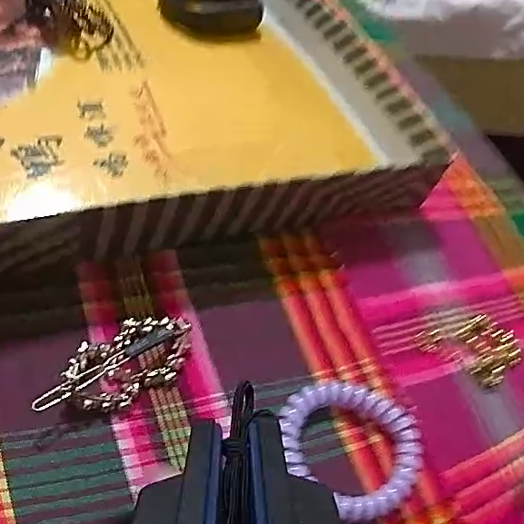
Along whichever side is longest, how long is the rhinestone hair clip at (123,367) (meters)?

Approx. 0.059 m

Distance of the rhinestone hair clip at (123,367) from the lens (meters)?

Approx. 0.181 m

